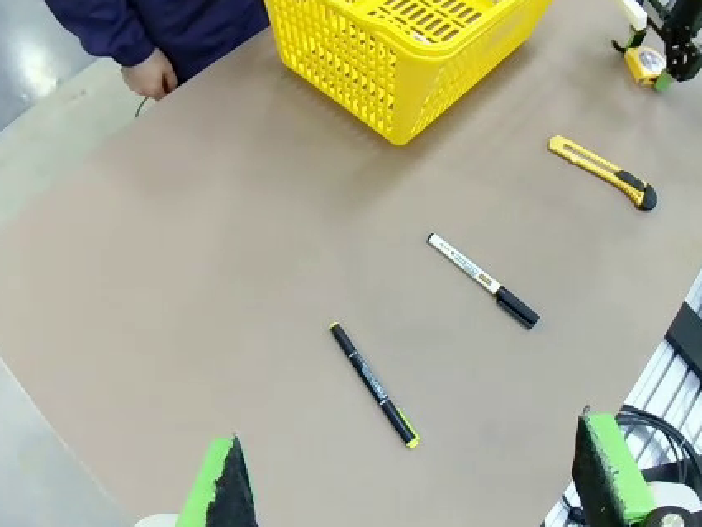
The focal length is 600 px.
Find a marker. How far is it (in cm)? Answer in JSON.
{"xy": [511, 303], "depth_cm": 57.3}
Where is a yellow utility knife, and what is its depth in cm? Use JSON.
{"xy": [643, 195], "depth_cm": 64.5}
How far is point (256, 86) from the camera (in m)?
0.673
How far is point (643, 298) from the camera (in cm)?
60.0
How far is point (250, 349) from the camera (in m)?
0.536
